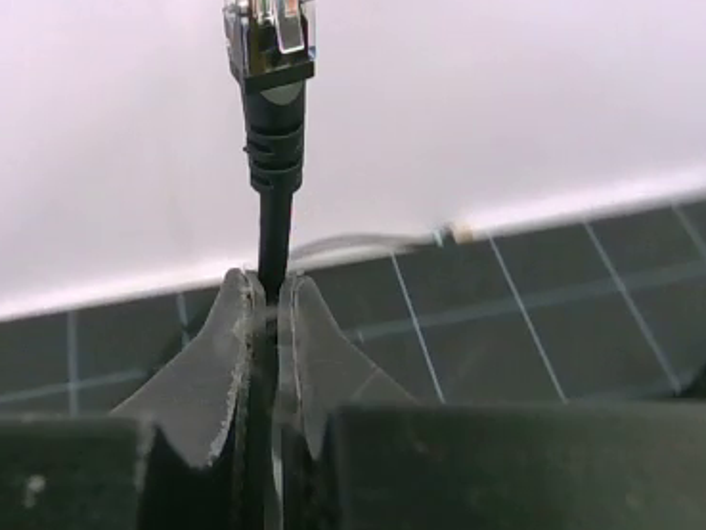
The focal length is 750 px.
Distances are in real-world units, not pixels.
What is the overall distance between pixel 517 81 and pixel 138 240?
1.178 ft

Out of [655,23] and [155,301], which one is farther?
[155,301]

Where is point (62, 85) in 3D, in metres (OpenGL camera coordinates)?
(-0.206, 0.127, -0.508)

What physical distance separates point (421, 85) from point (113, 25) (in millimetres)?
250

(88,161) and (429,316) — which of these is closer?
(88,161)

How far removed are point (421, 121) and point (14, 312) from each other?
0.42m

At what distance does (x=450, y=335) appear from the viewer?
725 millimetres

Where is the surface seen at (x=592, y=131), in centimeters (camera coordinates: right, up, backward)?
(22.4, 12.7, -71.9)

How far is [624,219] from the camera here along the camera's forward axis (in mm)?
821

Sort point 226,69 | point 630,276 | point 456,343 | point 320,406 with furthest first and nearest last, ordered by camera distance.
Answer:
point 630,276 > point 456,343 > point 226,69 > point 320,406

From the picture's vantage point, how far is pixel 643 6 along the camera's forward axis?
23.74 inches

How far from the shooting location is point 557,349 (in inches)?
28.44

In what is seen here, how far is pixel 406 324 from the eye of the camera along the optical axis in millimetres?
729

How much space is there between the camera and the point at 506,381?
700mm

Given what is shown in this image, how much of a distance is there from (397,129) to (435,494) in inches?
24.47

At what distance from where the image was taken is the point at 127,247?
67.4 cm

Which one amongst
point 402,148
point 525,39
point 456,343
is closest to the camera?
point 525,39

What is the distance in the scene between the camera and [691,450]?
0.116ft

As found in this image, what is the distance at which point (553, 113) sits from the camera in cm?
68.2

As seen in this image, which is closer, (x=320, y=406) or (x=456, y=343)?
(x=320, y=406)

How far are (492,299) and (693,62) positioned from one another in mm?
280

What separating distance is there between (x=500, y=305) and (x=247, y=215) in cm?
26.0

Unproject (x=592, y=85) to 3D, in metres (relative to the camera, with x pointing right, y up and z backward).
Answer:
(0.209, 0.158, -0.664)
